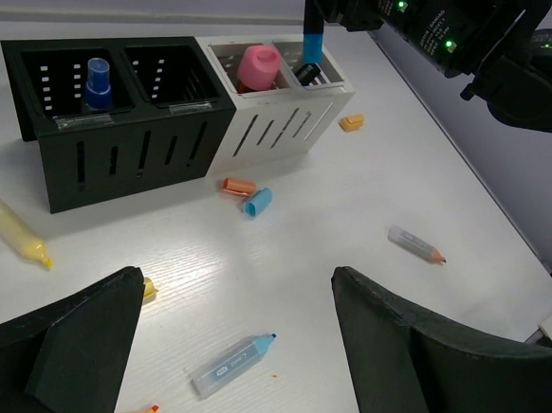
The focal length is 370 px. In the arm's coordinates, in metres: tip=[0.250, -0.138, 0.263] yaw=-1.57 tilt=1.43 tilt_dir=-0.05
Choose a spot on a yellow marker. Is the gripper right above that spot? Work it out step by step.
Yellow marker: pixel (9, 225)
Going straight down, the gripper lands at: (154, 376)
Gap right in the image ≈ -0.159 m
Gap up in the image ≈ 0.130 m
Image right, in the arm's axes = (cos(yaw), sin(yaw)) = (cos(-1.57), sin(-1.57)) = (0.001, -1.000)
Image up, in the arm's axes = (-sin(yaw), cos(yaw)) = (1.000, 0.001)
Move = gap right × image right + gap up × image up = -0.159 × (0.001, -1.000) + 0.130 × (1.000, 0.001) = (0.130, 0.159) m
Goal = tip + move = (0.250, -0.138) + (0.130, 0.159) = (0.380, 0.021) m
Distance to move = √(0.130² + 0.159²) = 0.205 m
Lined up (within 0.02 m)? 0.205 ≥ 0.02, so no
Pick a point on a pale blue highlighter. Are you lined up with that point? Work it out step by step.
Pale blue highlighter: pixel (232, 365)
Going straight down, the gripper lands at: (154, 376)
Gap right in the image ≈ 0.075 m
Gap up in the image ≈ 0.014 m
Image right, in the arm's axes = (cos(yaw), sin(yaw)) = (cos(-1.57), sin(-1.57)) = (0.001, -1.000)
Image up, in the arm's axes = (-sin(yaw), cos(yaw)) = (1.000, 0.001)
Move = gap right × image right + gap up × image up = 0.075 × (0.001, -1.000) + 0.014 × (1.000, 0.001) = (0.014, -0.075) m
Goal = tip + move = (0.250, -0.138) + (0.014, -0.075) = (0.264, -0.213) m
Distance to move = √(0.014² + (-0.075)²) = 0.076 m
Lined up (within 0.02 m)? 0.076 ≥ 0.02, so no
